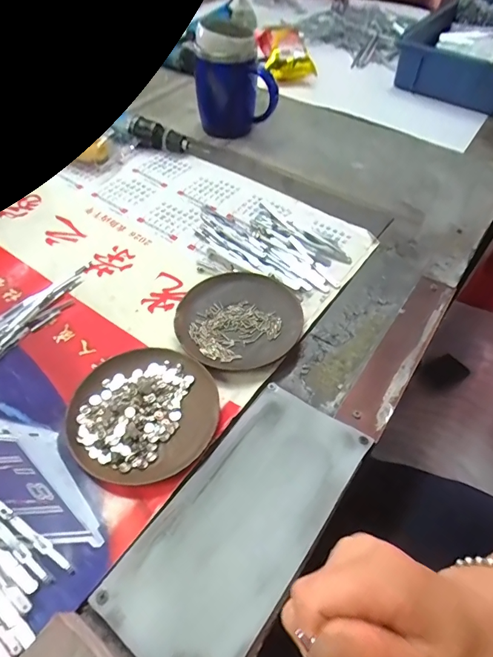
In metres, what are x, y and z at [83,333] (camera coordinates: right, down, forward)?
(-0.155, 0.005, 0.394)

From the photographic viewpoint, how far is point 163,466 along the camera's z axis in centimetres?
30.4

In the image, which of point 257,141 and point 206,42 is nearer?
point 206,42

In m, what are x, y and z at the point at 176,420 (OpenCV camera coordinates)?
(-0.056, 0.073, 0.328)

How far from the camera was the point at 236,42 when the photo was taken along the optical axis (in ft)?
1.798

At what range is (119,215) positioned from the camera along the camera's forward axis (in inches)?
20.06

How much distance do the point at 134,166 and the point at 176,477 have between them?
1.472ft

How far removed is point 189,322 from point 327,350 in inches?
5.20

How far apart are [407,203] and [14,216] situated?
49.9 cm

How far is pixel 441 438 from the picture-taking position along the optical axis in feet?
2.892

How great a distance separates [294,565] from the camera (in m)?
0.266

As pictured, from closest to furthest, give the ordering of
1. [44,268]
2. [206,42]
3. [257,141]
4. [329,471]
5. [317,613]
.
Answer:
[317,613]
[329,471]
[44,268]
[206,42]
[257,141]

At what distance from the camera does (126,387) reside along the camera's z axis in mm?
342

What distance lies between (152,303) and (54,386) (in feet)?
0.395

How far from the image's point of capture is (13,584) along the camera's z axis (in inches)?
10.19

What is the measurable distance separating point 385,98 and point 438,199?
33.9 cm

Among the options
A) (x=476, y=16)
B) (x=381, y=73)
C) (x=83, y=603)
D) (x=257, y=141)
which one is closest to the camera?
(x=83, y=603)

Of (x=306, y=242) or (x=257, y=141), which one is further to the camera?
(x=257, y=141)

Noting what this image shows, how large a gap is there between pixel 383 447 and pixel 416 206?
22.32 inches

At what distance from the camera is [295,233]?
471 mm

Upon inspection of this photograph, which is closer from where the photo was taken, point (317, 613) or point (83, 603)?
point (317, 613)

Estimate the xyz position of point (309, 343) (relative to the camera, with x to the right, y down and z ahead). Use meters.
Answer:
(0.060, 0.014, 0.389)

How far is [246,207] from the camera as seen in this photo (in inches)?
20.58
